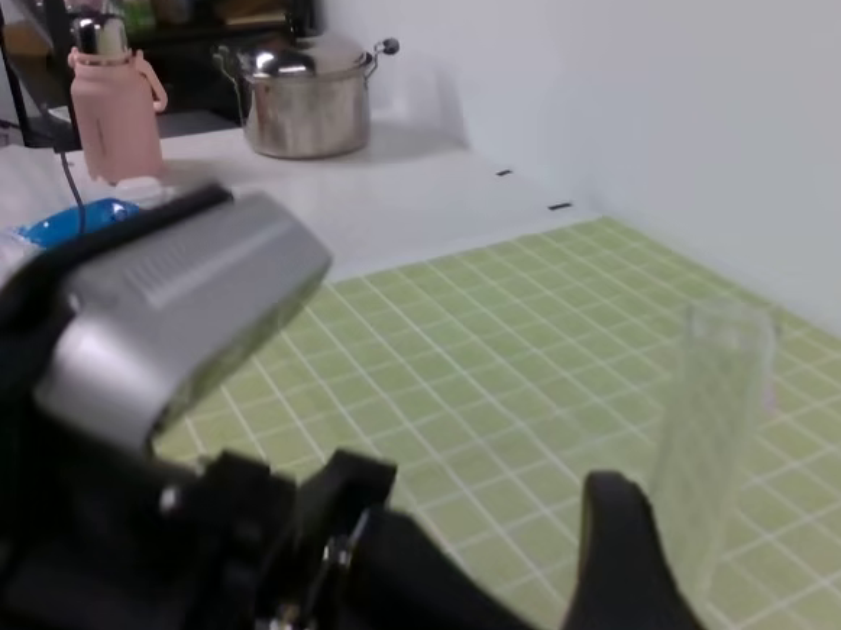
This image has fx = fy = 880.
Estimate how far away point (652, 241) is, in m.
1.04
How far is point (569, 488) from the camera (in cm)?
65.1
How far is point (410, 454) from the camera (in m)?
0.69
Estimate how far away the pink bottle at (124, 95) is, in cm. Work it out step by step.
Real size ≈ 12.1 cm
Edge pixels: (74, 104), (163, 89)
Size in the image = √((163 − 74)² + (104 − 89)²) = 90 px
Depth = focal length × real size / size in the image = 880 × 12.1 / 90 = 118.3 cm
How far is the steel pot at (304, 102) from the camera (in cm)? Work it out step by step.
Real size ≈ 17.5 cm
Edge pixels: (307, 38), (307, 157)
Size in the image = 157 − 38 = 119 px
Depth = focal length × real size / size in the image = 880 × 17.5 / 119 = 129.4 cm
